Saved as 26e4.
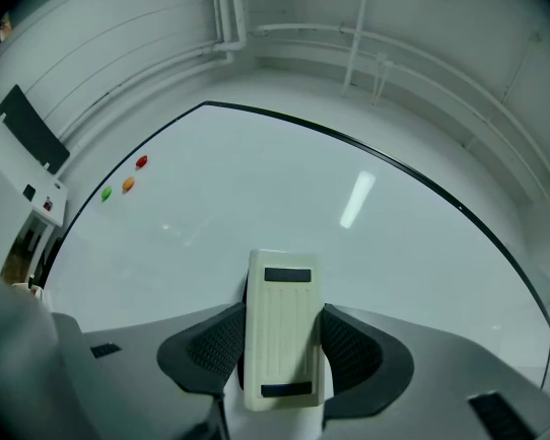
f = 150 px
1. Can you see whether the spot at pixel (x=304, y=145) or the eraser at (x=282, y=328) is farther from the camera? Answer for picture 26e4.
the spot at pixel (x=304, y=145)
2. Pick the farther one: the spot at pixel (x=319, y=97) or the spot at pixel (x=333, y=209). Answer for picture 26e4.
the spot at pixel (x=319, y=97)
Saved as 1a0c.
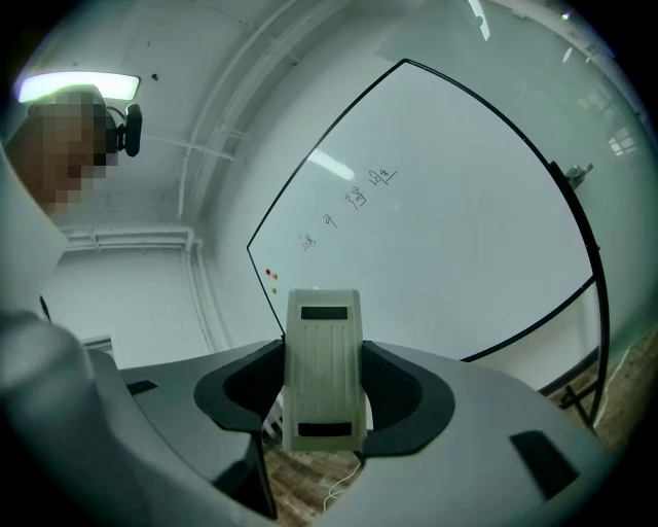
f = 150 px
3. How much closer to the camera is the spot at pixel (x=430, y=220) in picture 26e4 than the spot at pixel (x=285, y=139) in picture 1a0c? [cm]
98.1 centimetres
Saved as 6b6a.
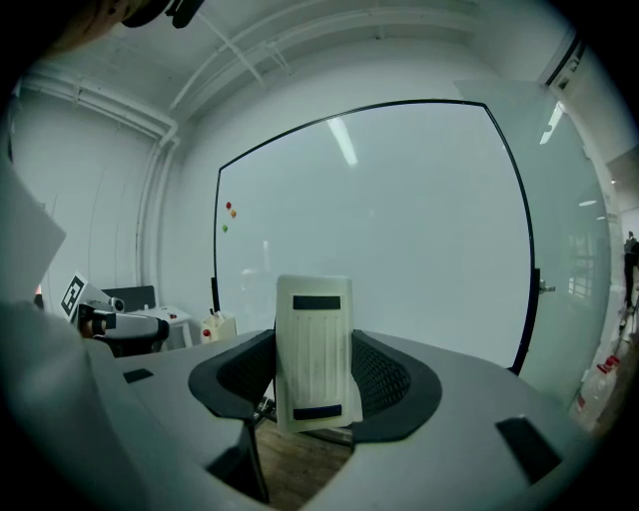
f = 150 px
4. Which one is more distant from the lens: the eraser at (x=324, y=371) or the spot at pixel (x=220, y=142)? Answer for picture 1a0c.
the spot at pixel (x=220, y=142)
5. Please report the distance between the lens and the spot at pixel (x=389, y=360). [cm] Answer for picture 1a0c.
7.4 centimetres
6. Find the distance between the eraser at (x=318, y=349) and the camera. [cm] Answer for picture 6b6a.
9.6 centimetres
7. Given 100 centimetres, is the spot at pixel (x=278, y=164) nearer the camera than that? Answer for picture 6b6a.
yes
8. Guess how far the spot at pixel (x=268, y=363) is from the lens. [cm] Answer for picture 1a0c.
8.5 centimetres
